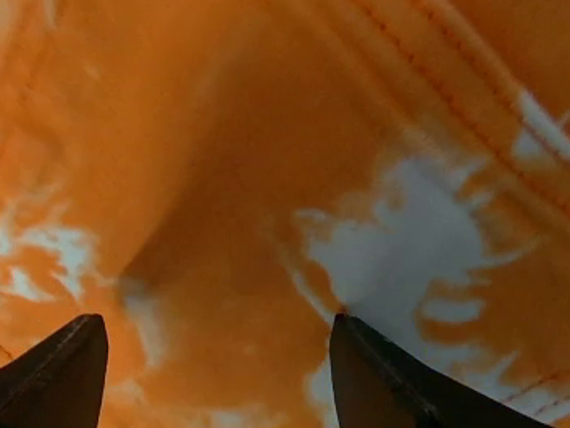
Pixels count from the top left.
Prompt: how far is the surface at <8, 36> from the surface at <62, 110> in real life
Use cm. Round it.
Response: 2 cm.

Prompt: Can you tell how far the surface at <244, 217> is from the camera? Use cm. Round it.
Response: 13 cm.

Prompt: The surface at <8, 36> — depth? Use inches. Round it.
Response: 5 in.

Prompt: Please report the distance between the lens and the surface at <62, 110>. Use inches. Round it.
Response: 5 in.

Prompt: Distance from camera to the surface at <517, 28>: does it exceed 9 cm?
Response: Yep.

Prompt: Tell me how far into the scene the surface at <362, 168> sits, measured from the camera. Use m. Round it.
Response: 0.13 m.

